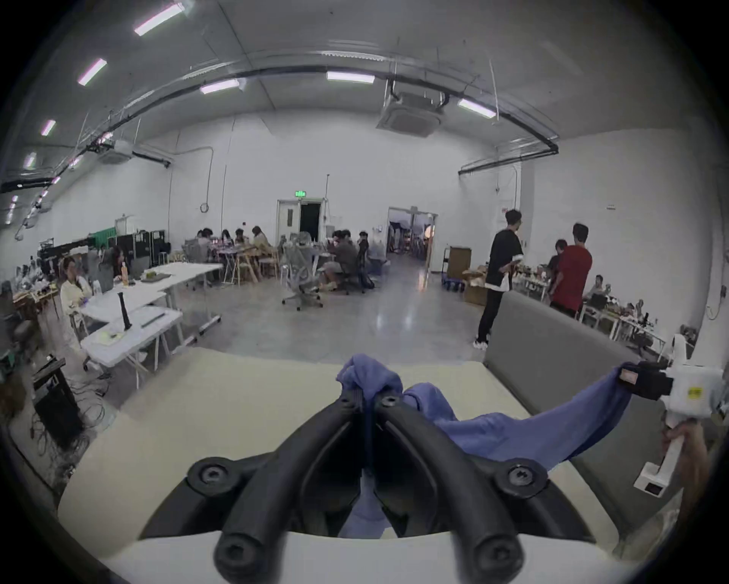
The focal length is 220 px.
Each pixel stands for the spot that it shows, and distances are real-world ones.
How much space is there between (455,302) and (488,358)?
331.7 centimetres

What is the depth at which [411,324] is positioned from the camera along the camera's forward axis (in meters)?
3.048

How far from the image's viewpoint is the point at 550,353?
0.724 metres

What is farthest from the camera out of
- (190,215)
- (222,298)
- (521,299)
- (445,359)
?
(190,215)

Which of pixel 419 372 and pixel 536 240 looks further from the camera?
pixel 536 240

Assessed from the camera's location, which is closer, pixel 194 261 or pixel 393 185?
pixel 194 261

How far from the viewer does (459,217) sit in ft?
22.343

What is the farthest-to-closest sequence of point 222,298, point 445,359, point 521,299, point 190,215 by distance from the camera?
point 190,215 → point 222,298 → point 445,359 → point 521,299

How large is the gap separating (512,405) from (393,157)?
7082 mm

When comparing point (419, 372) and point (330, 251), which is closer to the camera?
point (419, 372)

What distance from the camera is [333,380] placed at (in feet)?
3.382

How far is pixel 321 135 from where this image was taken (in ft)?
18.004

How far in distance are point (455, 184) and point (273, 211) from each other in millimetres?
6072

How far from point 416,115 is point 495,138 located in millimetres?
5195

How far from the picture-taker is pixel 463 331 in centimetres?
294.0

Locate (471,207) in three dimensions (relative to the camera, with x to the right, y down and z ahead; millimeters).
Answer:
(3787, -3033, 6752)

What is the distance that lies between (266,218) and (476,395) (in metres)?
6.811

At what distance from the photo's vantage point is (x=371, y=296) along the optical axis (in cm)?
415.1

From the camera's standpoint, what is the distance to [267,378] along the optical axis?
3.172ft

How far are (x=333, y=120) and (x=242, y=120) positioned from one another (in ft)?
10.037

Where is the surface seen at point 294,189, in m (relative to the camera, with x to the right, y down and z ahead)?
(-2.140, -3.149, 5.876)

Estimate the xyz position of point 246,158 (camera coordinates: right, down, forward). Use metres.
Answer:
(-3.716, -4.212, 5.290)

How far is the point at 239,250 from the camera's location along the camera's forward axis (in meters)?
3.987
